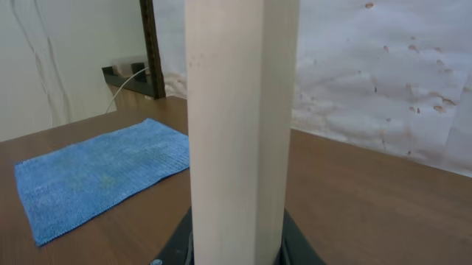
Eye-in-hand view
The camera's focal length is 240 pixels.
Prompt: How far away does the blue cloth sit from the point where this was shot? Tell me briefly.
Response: Depth: 39.7 cm.

